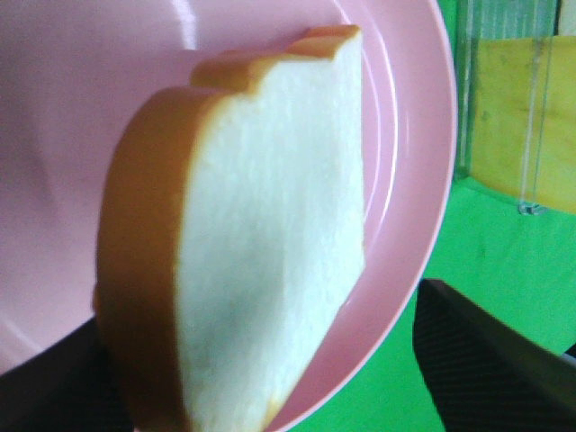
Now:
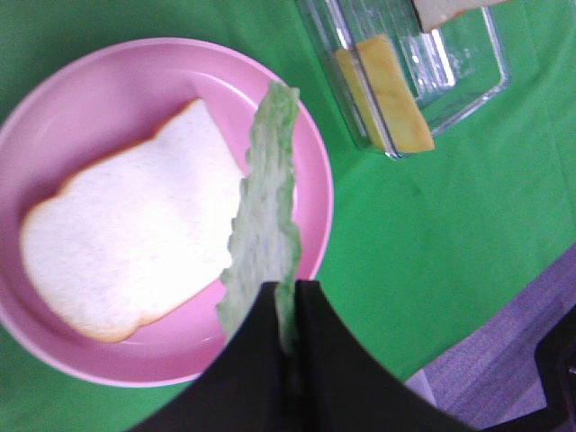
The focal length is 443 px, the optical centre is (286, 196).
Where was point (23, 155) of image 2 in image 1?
out of view
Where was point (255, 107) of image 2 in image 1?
[387, 70]
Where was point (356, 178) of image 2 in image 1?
hidden
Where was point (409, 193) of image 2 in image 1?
[474, 251]
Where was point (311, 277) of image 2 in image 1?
[376, 337]
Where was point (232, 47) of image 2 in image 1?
out of view
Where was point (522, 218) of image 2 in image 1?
[543, 312]
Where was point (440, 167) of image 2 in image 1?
[508, 232]
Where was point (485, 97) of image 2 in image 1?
out of view
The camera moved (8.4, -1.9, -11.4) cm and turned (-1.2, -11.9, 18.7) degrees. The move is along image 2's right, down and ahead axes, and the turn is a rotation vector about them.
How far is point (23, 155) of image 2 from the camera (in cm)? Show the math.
Match in image 1: out of view, so can't triangulate
Estimated depth ≈ 23.9 cm
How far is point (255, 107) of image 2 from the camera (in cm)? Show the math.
Match in image 1: (387, 70)
Lens distortion: small
With the camera's turn undone = (387, 70) rotated by (1.2, 11.9, -18.7) degrees = (437, 9)
Disparity in x = 437 - 255 = 182 px
Pixels from centre = 437 - 286 = 151 px
Depth = (focal length * move right - pixels from centre * move ahead) / disparity = (443 * 8.4 - 151 * (-11.4)) / 182 = (3721.2 - (-1721.4)) / 182 = 5442.6 / 182 = 29.9 cm
